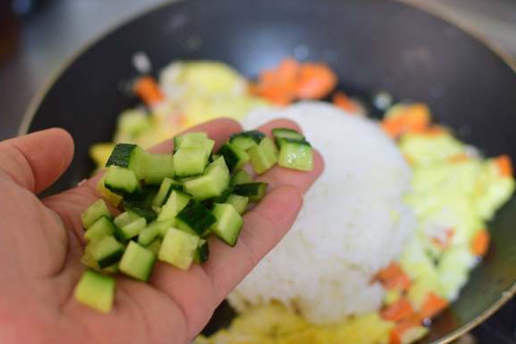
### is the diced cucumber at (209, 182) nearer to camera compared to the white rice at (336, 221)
Yes

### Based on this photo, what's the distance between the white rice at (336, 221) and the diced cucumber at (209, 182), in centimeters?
11.2 cm

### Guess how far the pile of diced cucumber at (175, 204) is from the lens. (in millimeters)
386 mm

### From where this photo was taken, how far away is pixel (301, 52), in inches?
23.4 in

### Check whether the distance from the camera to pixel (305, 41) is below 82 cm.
Yes

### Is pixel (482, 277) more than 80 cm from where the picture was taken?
No

